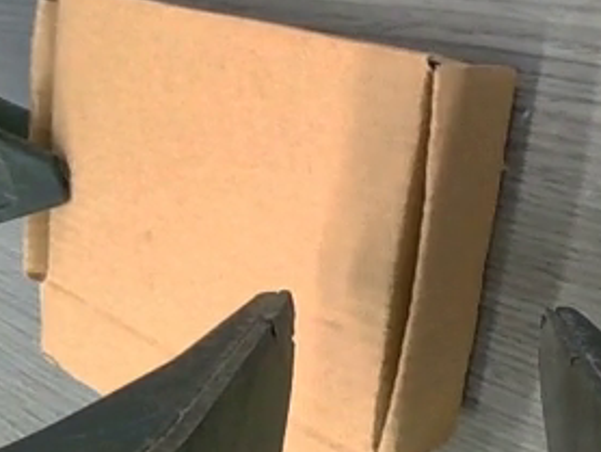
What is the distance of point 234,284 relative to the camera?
0.636 ft

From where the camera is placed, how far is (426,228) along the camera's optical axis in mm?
158

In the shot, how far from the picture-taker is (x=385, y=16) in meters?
0.190

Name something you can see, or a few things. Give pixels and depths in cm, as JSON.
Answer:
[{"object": "box", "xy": [221, 163], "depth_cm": 19.2}]

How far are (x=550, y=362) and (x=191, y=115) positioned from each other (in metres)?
0.103

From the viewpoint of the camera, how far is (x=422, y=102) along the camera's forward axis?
0.501 ft

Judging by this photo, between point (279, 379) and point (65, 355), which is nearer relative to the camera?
point (279, 379)

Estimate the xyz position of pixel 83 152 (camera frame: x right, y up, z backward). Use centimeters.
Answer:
(-5.5, 1.9, -22.7)

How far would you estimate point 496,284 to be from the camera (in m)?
0.179

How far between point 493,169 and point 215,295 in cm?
7.1

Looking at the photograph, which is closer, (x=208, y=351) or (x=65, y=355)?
(x=208, y=351)

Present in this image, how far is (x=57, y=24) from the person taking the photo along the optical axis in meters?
0.230

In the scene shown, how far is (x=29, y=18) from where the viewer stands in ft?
0.942

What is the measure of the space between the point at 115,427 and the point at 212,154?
0.108m

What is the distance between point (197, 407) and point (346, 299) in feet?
0.252

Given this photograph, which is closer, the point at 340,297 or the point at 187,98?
the point at 340,297

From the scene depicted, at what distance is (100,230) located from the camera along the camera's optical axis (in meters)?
0.225

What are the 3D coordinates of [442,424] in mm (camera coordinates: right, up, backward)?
(30, -43, -180)
